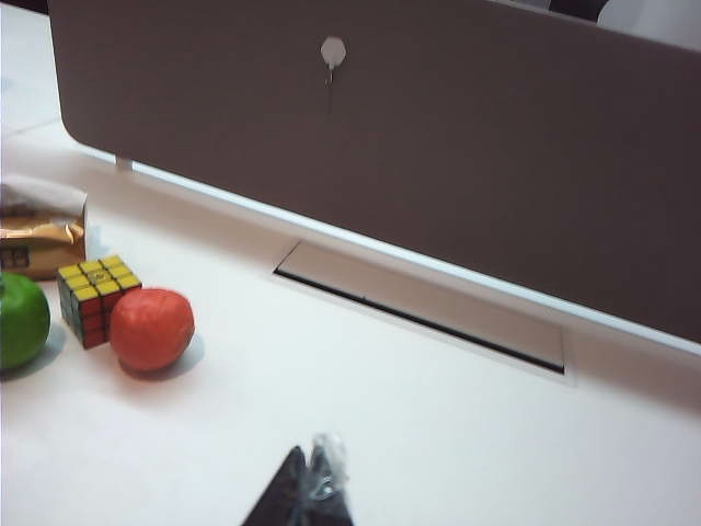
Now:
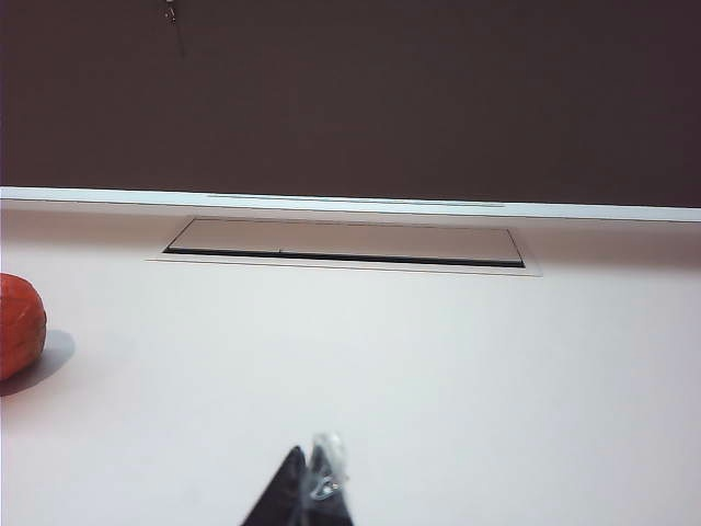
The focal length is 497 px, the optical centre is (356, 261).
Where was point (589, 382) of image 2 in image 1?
[581, 502]
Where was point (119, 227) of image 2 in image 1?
[241, 234]
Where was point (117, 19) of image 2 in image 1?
[285, 72]
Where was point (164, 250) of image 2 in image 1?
[274, 270]
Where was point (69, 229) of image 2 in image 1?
[202, 226]
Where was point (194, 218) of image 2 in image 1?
[299, 241]
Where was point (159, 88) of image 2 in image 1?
[301, 133]
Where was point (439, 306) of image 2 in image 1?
[481, 392]
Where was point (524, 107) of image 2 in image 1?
[606, 232]
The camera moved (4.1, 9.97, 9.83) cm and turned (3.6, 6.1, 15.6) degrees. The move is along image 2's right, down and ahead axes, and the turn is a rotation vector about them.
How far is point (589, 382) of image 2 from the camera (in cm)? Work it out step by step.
Match in image 1: (581, 502)
Lens distortion: small
Without the rotation = (581, 502) rotated by (-3.6, -6.1, -15.6) degrees = (584, 467)
Parallax in y = 467 - 382 = 85 px
Pixels from centre = 467 - 261 = 206 px
Depth = (focal length * move down - pixels from centre * move ahead) / parallax = (497 * 9.97 - 206 * 9.83) / 85 = (4955.09 - 2024.98) / 85 = 2930.11 / 85 = 34.5 cm
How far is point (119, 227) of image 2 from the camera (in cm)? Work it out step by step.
Match in image 1: (241, 234)
Lens distortion: small
Without the rotation = (241, 234) rotated by (-3.6, -6.1, -15.6) degrees = (185, 305)
Parallax in y = 305 - 227 = 78 px
Pixels from centre = 305 - 261 = 44 px
Depth = (focal length * move down - pixels from centre * move ahead) / parallax = (497 * 9.97 - 44 * 9.83) / 78 = (4955.09 - 432.52) / 78 = 4522.57 / 78 = 58.0 cm
